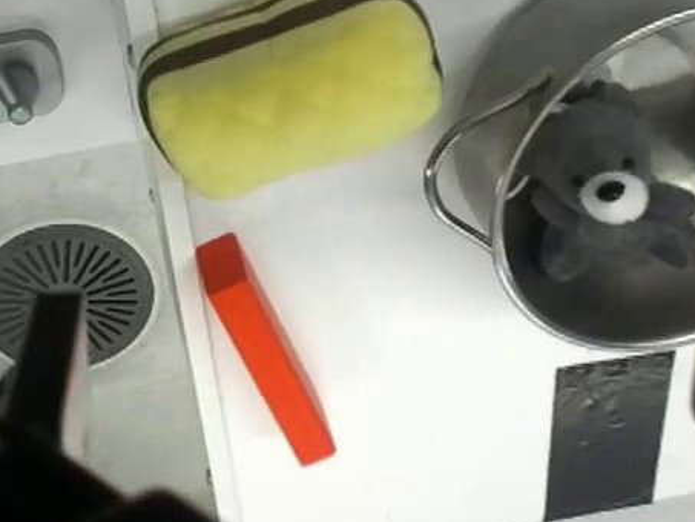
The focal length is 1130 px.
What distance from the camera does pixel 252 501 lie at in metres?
0.46

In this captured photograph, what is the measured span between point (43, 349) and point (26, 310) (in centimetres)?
128.5

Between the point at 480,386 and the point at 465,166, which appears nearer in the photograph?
the point at 465,166

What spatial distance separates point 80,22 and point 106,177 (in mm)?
593

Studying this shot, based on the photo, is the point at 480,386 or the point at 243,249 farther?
the point at 480,386

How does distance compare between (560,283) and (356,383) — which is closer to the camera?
(560,283)

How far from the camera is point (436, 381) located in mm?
456

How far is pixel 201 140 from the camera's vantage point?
1.033ft

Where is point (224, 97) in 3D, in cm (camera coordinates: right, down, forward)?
(-3.5, -4.6, 31.2)

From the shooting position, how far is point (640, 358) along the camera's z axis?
470mm

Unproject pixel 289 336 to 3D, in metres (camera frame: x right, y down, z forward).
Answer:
(-0.022, 0.028, 0.423)

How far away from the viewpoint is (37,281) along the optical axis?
1.35 meters

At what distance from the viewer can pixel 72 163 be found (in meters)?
1.28

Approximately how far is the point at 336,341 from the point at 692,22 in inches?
6.68

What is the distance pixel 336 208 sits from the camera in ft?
1.30

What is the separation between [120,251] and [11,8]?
667 mm

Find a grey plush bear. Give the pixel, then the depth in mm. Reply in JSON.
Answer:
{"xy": [608, 191], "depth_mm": 372}

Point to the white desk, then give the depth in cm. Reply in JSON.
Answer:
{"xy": [427, 321], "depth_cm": 43.8}

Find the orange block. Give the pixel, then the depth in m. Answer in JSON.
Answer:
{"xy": [267, 350], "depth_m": 0.389}

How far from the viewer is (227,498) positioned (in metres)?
0.46

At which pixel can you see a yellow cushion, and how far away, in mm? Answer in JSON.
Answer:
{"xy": [296, 106], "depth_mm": 314}
